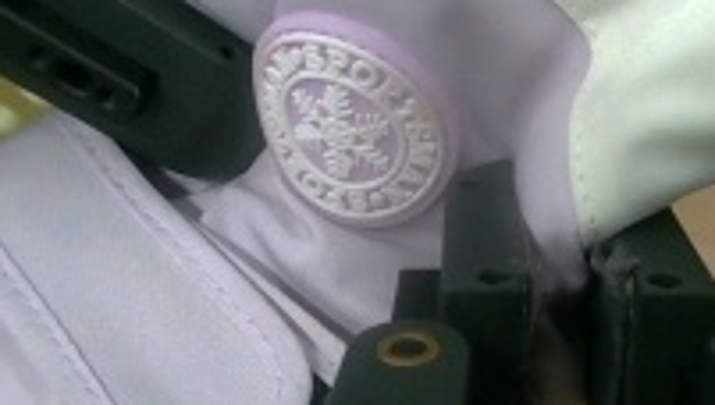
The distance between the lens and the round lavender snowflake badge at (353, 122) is 8.8 cm.
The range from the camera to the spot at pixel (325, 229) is 9.9 cm.
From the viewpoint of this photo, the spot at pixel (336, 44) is 8.5 cm away.
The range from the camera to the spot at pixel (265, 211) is 10.6 cm.
